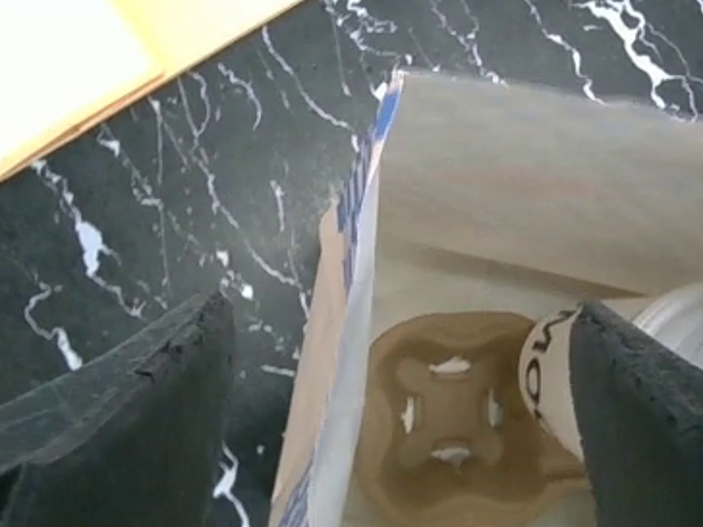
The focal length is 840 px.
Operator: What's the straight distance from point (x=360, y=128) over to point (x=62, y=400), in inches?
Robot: 14.7 in.
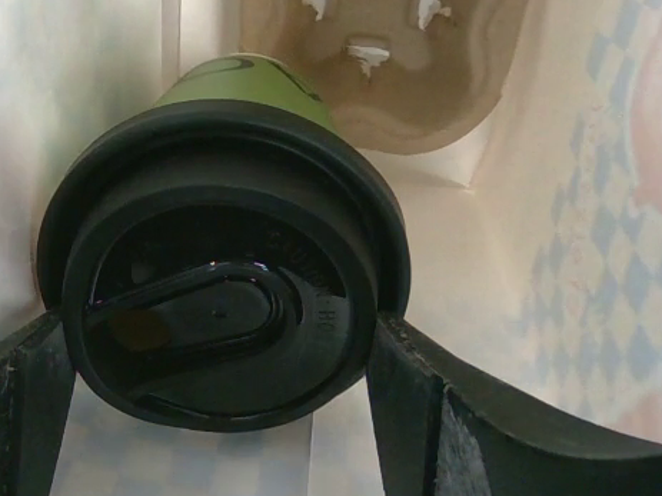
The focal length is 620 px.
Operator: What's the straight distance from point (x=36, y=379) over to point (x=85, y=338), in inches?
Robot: 0.8 in.
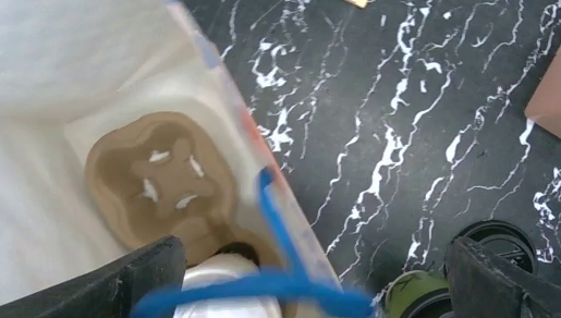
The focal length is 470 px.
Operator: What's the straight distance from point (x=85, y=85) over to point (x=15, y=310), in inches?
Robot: 10.3 in.
